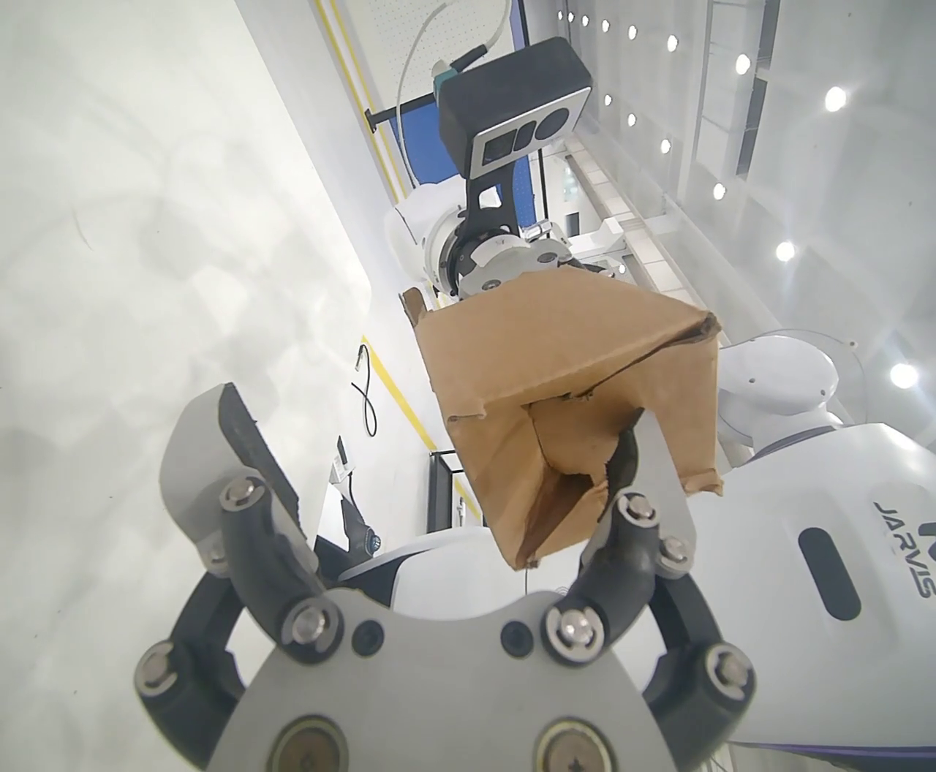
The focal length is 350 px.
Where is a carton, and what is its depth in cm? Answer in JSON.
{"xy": [569, 350], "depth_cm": 10.7}
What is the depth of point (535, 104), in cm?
14.8
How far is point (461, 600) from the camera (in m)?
0.41
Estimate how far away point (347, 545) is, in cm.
81.3
